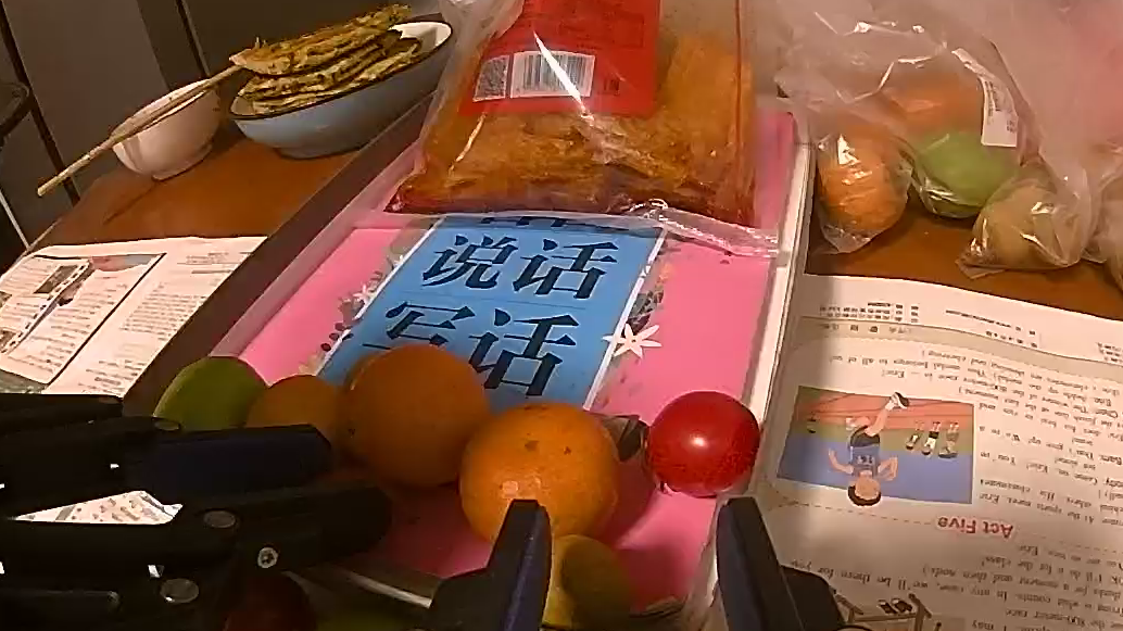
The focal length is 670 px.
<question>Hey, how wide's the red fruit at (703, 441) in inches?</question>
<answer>around 1 inch</answer>
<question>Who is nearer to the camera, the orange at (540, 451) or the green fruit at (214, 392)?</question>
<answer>the orange</answer>
